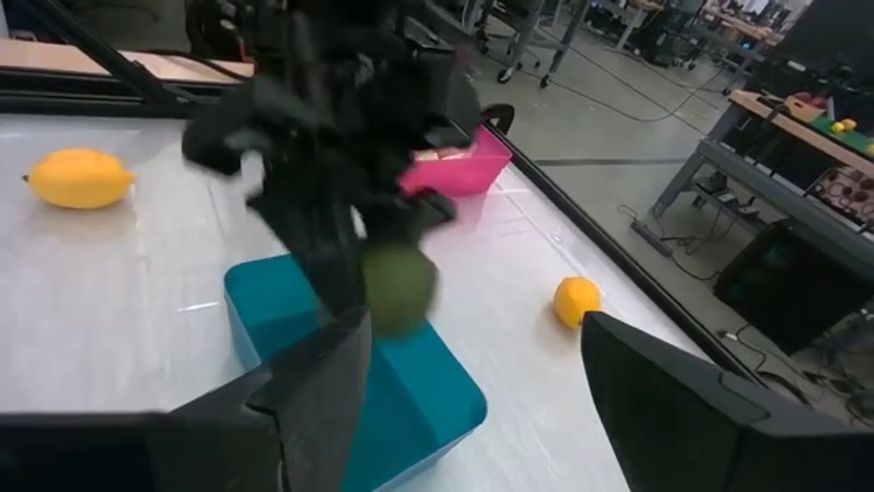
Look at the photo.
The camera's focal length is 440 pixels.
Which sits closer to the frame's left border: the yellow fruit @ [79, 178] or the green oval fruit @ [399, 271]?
the yellow fruit
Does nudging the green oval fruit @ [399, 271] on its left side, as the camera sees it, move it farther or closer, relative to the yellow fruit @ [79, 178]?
farther
